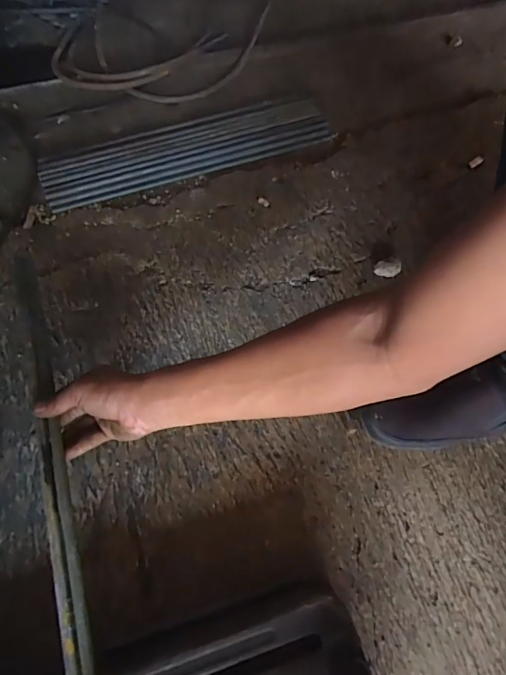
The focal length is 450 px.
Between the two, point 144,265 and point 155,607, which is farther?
point 144,265

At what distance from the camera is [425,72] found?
908mm

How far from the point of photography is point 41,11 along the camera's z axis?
1093 mm

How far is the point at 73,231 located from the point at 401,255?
1.653 feet

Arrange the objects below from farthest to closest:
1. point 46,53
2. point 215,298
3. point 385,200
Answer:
point 46,53, point 385,200, point 215,298

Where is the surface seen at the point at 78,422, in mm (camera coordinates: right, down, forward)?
(-190, 92, 485)

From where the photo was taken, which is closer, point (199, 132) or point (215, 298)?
point (215, 298)

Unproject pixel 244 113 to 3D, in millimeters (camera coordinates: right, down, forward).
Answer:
(-15, -413, 821)

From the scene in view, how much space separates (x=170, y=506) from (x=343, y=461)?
20.9 cm

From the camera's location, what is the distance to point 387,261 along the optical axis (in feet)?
2.136

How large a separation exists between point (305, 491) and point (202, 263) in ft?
1.164

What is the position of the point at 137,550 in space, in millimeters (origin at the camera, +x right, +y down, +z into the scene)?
(-126, 232, 485)

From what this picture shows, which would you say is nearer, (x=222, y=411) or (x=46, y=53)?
(x=222, y=411)

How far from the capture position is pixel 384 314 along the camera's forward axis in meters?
0.338

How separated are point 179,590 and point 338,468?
218mm

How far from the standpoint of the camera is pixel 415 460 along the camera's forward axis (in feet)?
1.767

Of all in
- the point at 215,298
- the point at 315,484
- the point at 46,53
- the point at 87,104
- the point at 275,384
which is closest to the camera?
the point at 275,384

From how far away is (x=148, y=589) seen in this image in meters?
0.465

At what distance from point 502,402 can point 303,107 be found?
2.127 feet

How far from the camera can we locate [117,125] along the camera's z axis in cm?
83.8

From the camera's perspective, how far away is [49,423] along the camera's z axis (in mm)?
466

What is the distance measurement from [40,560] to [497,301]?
0.511 meters

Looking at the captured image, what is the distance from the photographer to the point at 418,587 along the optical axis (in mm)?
475
